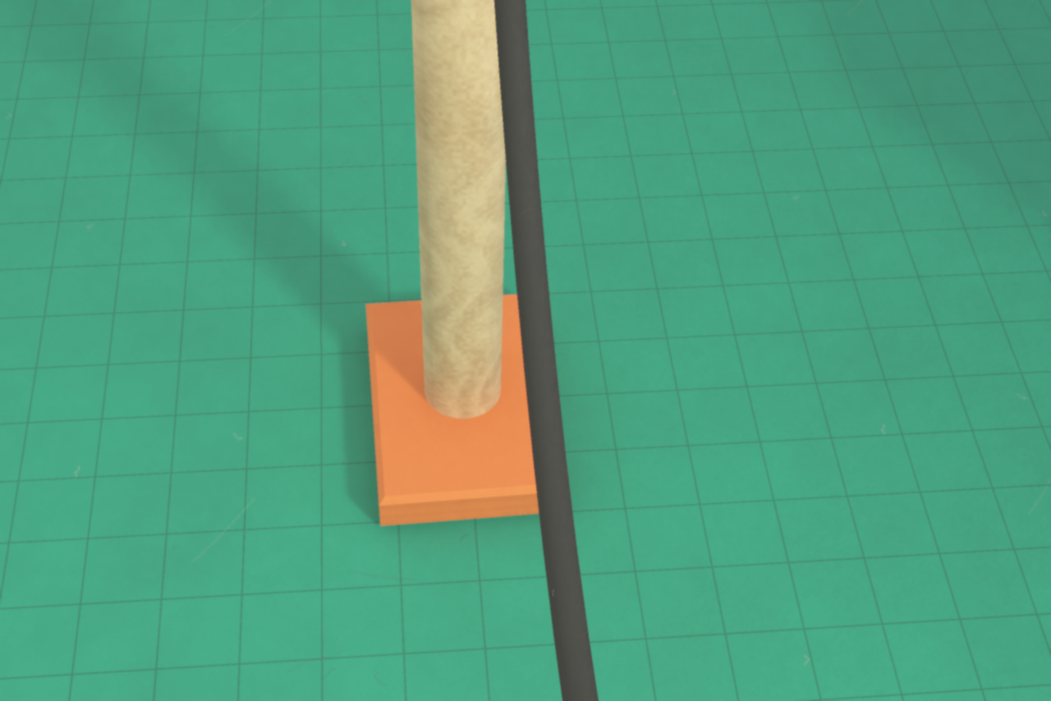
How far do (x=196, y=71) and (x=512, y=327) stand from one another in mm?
207

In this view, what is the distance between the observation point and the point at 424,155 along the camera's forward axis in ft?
1.47

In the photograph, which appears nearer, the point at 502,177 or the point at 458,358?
the point at 502,177

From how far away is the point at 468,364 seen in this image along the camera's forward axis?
50.8 cm

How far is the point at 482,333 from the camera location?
1.639 feet

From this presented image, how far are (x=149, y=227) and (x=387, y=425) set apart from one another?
0.477 ft

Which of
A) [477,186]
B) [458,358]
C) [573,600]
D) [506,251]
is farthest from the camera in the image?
[506,251]

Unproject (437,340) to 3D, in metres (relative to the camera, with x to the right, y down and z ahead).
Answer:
(-0.028, -0.003, 0.503)

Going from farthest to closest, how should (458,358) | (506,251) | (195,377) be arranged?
1. (506,251)
2. (195,377)
3. (458,358)

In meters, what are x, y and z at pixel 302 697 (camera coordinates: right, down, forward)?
(-0.066, 0.103, 0.474)

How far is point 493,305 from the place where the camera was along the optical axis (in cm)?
49.5

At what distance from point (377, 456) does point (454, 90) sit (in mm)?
142

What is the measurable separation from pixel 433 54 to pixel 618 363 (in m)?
0.18

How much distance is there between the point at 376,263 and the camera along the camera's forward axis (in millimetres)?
596

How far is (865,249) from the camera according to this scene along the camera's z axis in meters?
0.61

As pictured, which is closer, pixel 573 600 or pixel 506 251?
pixel 573 600

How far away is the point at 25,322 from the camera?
0.57 meters

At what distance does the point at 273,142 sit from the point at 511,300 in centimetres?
13.9

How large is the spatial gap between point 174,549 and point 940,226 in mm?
314

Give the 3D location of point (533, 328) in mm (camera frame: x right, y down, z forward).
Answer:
(1, -4, 280)

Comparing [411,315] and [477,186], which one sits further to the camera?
[411,315]

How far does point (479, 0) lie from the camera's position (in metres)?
0.41

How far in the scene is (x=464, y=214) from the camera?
45.9cm
